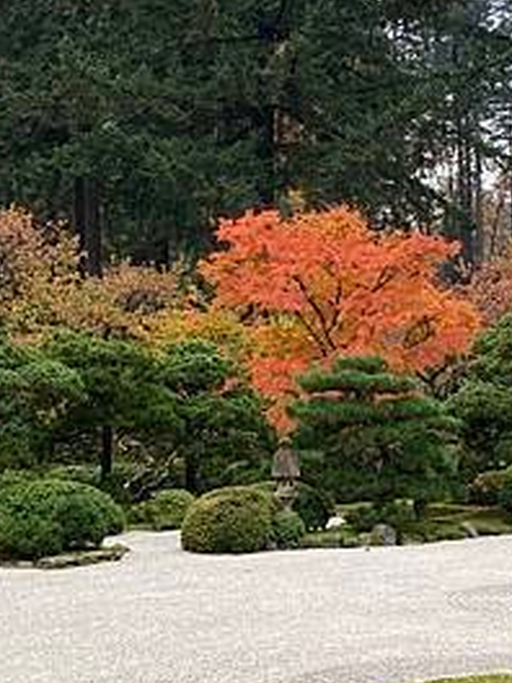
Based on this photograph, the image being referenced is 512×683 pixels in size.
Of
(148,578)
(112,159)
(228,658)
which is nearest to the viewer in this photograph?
(228,658)

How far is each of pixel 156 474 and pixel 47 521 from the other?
172 inches

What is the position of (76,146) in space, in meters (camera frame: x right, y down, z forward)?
(-3.02, -3.31, 20.18)

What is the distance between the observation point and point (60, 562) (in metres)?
10.9

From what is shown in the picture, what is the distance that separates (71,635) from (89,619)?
0.51 metres

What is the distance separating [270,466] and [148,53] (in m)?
8.85

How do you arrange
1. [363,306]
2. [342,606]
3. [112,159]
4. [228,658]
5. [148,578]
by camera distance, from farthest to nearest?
[112,159] → [363,306] → [148,578] → [342,606] → [228,658]

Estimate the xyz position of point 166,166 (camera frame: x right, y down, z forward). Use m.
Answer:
(-1.43, -2.83, 19.18)

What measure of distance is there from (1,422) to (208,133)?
28.3 ft

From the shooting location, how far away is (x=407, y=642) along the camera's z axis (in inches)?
280

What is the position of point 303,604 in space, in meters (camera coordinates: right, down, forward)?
(0.35, 1.86, 8.49)

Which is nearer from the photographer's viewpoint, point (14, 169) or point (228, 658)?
point (228, 658)

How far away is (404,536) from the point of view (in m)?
12.7

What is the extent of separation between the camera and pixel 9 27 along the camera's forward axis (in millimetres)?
22541

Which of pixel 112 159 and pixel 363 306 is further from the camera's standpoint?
pixel 112 159

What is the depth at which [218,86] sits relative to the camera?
65.3ft

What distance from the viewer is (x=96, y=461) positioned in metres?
16.0

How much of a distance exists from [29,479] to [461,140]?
11515 millimetres

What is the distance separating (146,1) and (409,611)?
15.2 metres

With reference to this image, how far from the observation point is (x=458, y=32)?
21.4 meters

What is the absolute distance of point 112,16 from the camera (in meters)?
21.3

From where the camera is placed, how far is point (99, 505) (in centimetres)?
1154
